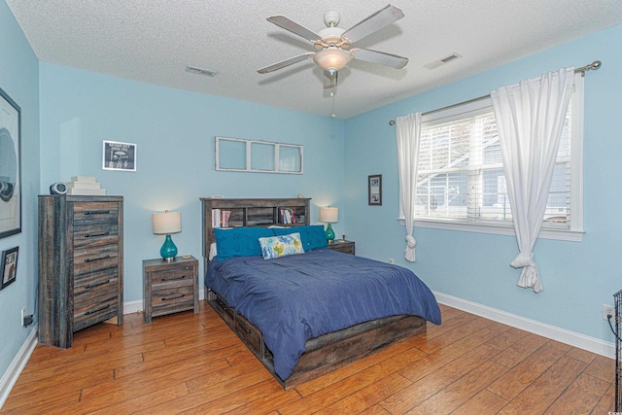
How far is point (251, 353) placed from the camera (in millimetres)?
2691

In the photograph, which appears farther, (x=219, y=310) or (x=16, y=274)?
(x=219, y=310)

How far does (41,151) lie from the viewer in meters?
3.19

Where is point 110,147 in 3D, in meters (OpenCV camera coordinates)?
(-2.28, -0.68, 3.54)

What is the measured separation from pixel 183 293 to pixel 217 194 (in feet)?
4.46

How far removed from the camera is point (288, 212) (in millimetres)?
4656

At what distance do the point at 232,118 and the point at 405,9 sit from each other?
8.97 feet

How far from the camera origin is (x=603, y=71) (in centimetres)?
263

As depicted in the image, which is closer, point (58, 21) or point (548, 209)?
point (58, 21)

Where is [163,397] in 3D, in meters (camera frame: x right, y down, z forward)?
(-0.98, 1.27, 2.08)

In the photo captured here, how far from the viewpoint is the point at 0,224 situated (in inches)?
81.2

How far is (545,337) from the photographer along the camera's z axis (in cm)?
296

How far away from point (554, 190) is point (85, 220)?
4.43 metres

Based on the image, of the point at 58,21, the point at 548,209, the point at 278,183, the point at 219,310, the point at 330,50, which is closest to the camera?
the point at 330,50

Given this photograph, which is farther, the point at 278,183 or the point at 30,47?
the point at 278,183

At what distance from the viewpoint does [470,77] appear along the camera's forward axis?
11.7 ft

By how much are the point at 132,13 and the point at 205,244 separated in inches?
102

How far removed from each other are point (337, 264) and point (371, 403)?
1392 millimetres

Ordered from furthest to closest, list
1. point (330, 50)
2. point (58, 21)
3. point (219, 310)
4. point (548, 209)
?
point (219, 310), point (548, 209), point (58, 21), point (330, 50)

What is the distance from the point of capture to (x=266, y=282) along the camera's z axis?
8.81 ft

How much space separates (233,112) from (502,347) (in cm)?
412

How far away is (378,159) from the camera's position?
4770 mm

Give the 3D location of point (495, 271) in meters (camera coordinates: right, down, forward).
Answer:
(2.00, 0.70, 3.40)
